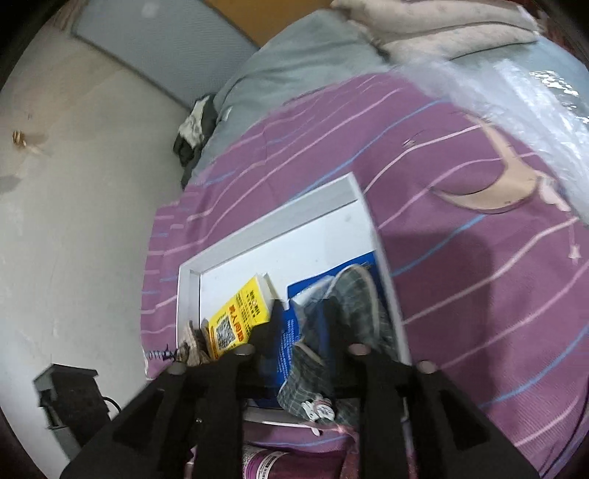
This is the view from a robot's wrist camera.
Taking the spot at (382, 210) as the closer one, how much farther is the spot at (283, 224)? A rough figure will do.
Around 45 millimetres, I think.

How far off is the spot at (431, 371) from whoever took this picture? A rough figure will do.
That's 62 millimetres.

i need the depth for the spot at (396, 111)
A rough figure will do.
Roughly 183 millimetres from the viewpoint.

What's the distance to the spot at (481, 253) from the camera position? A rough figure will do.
Approximately 119 millimetres.

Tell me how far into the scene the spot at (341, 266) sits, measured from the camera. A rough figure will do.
About 192 millimetres from the camera.

